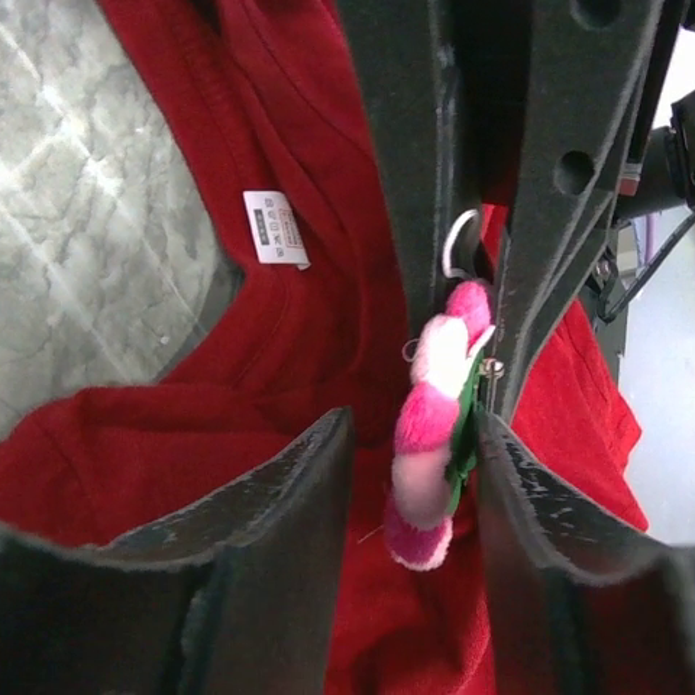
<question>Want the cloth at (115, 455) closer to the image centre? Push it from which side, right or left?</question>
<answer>Left</answer>
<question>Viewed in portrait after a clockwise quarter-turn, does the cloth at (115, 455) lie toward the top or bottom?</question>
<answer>Top</answer>
